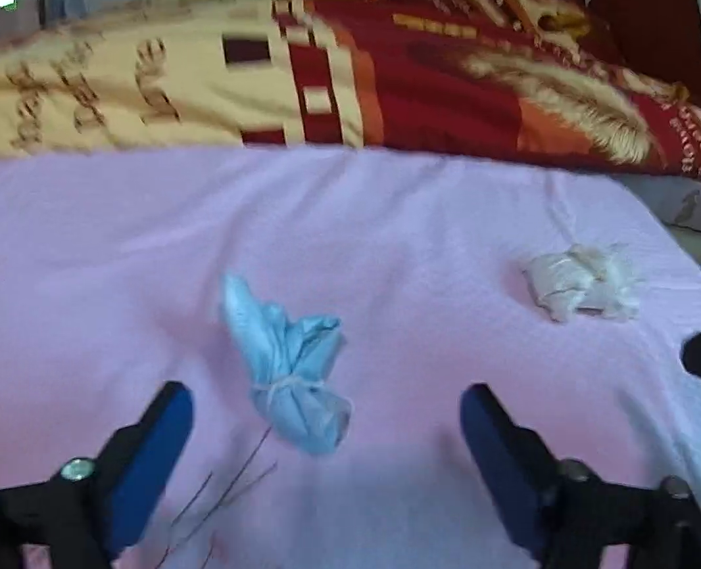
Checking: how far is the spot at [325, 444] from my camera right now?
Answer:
15.2 centimeters.
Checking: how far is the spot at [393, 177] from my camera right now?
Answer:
33.3 centimeters.
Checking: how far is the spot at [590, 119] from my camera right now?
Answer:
41.3 centimeters.
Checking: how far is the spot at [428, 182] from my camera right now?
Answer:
33.5 centimeters.
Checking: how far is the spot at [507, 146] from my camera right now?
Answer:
40.0 centimeters.
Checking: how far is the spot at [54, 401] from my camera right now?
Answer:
14.5 centimeters.
